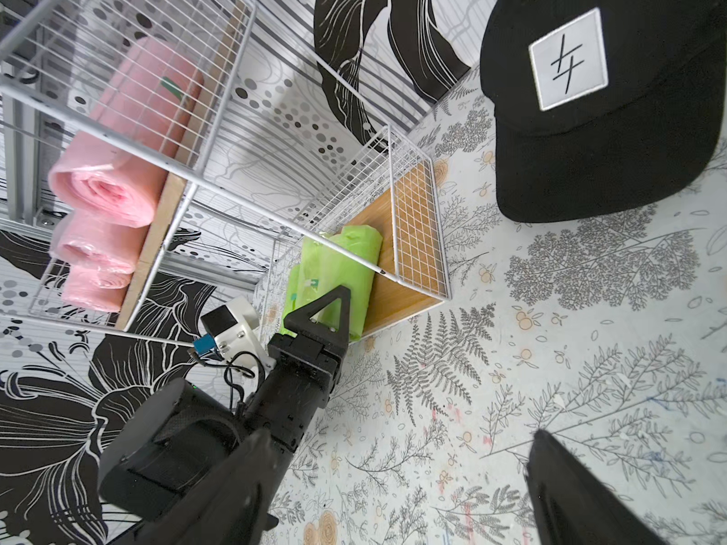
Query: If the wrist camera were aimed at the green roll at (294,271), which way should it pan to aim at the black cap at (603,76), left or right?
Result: right
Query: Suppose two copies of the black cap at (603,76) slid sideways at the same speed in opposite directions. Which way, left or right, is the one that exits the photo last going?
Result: left
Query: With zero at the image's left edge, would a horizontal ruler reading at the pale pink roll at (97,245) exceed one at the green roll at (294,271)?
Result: no
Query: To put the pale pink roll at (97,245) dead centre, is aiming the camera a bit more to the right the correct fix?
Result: no
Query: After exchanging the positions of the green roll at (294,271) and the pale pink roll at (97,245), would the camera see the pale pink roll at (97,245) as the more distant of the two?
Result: yes
